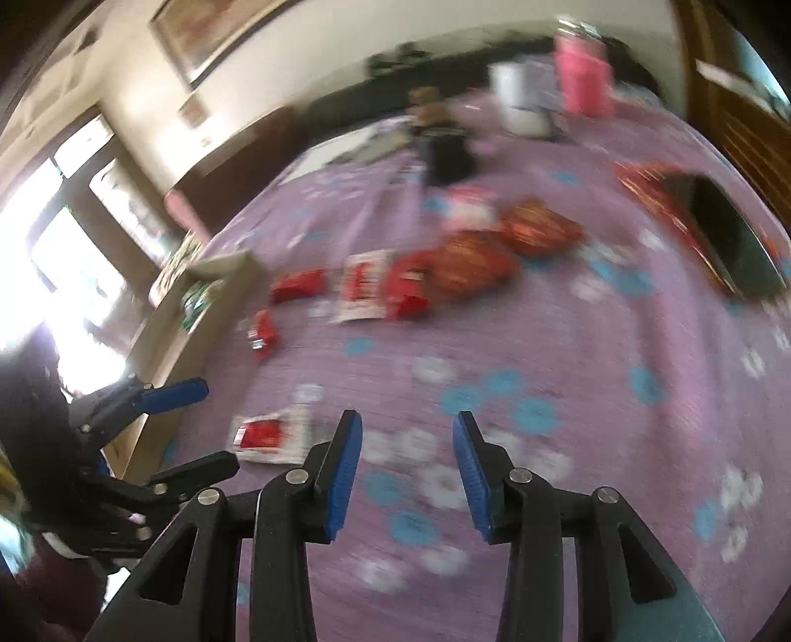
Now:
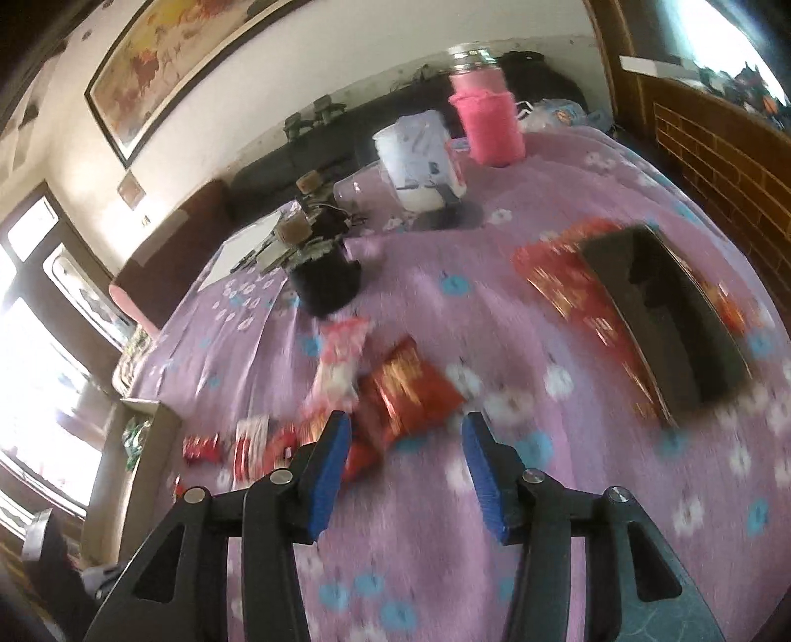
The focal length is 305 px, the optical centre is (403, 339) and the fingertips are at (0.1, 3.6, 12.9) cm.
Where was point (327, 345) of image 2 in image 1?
[454, 201]
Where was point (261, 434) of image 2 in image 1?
[380, 263]
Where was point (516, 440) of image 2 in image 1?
[622, 273]
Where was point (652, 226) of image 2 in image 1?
[715, 181]
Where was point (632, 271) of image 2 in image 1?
[700, 200]
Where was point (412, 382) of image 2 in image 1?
[552, 218]
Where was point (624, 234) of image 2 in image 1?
[694, 178]
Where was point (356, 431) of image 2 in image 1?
[492, 253]
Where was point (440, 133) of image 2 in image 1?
[551, 74]
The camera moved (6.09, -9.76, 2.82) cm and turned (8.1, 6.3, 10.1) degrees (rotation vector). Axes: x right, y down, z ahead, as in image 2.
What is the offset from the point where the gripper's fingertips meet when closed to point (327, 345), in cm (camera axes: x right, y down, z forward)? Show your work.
Match in image 1: (454, 201)
Lens distortion: too large to triangulate
Estimated depth ≈ 23.9 cm
Right of the camera ≈ -6.1 cm
Down from the camera ≈ 0.4 cm
Offset = (right, down, depth) − fingertips = (-6.1, 0.4, 23.9) − (0.1, 3.6, 12.9) = (-6.2, -3.2, 11.0) cm
Between the fingers? no
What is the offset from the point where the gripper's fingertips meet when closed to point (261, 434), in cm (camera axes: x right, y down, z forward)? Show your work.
Match in image 1: (380, 263)
Lens distortion: too large to triangulate
Estimated depth ≈ 21.5 cm
Right of the camera ≈ -11.3 cm
Down from the camera ≈ 7.5 cm
Offset = (right, down, depth) − fingertips = (-11.3, 7.5, 21.5) − (0.1, 3.6, 12.9) = (-11.4, 3.9, 8.6) cm
Between the fingers? no
